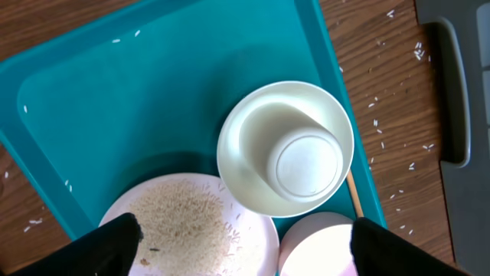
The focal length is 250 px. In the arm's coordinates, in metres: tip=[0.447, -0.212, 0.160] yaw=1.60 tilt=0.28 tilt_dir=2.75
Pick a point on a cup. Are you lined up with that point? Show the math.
Cup: at (289, 149)
Going straight down, the gripper lands at: (229, 152)
Error right in the picture ~ 0.038 m
Error up in the picture ~ 0.012 m
Picture right, in the arm's axes = (cos(yaw), sin(yaw)) = (cos(1.60), sin(1.60)) = (-0.029, 1.000)
Picture up, in the arm's axes = (-sin(yaw), cos(yaw)) = (-1.000, -0.029)
Move = error right * picture right + error up * picture up = 0.038 * (-0.029, 1.000) + 0.012 * (-1.000, -0.029) = (-0.013, 0.038) m
Goal = tip + move = (0.447, -0.212) + (-0.013, 0.038) = (0.434, -0.174) m
Distance to move = sqrt((-0.013)**2 + 0.038**2) = 0.040 m
Lined up (within 0.02 m)? 0.040 >= 0.02, so no
